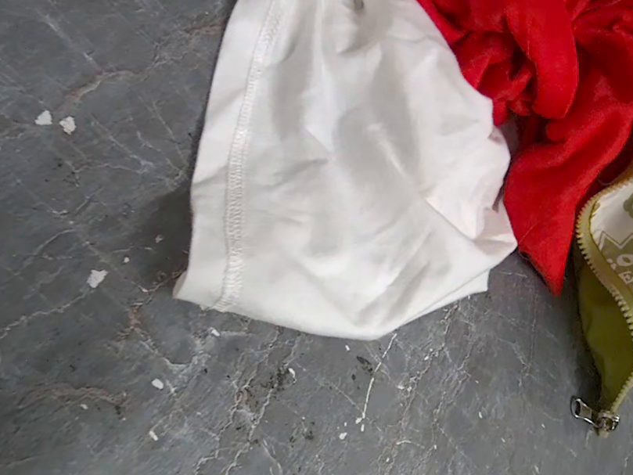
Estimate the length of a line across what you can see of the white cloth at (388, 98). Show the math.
True size ~ 12.7 cm
Edges: (211, 85), (491, 106)
Size in the image = sqrt((491 - 211)**2 + (106 - 85)**2) = 281 px
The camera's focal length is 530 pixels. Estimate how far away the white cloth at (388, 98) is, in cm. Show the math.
Depth = focal length * true size / size in the image = 530 * 12.7 / 281 = 24.0 cm
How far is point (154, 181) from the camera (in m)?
0.195
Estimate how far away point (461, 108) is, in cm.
24.1
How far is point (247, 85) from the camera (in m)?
0.223
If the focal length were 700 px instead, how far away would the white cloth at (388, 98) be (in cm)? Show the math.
Depth = focal length * true size / size in the image = 700 * 12.7 / 281 = 31.6 cm
